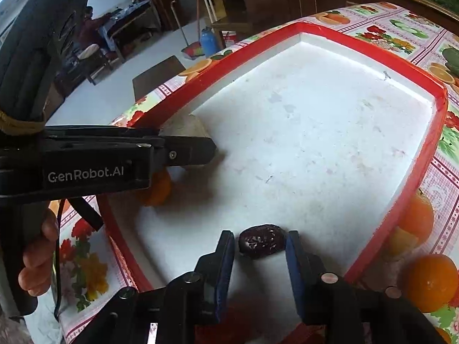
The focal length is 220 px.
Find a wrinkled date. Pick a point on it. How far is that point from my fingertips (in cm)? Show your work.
Where the fingertips would meet: pixel (258, 240), depth ~ 12.9 cm
Wrinkled date: pixel (261, 241), depth ~ 11.4 cm
Ahead = object depth - fingertip depth = 11.4 - 12.9 = -1.5 cm
Right of the fingertips ~ 0.1 cm
Down from the fingertips ~ -0.4 cm
Straight-line distance = sqrt(ahead**2 + right**2 + down**2) = sqrt((-1.5)**2 + 0.1**2 + (-0.4)**2) = 1.6 cm
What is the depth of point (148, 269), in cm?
12.7
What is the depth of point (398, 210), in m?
0.10
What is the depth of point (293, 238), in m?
0.11
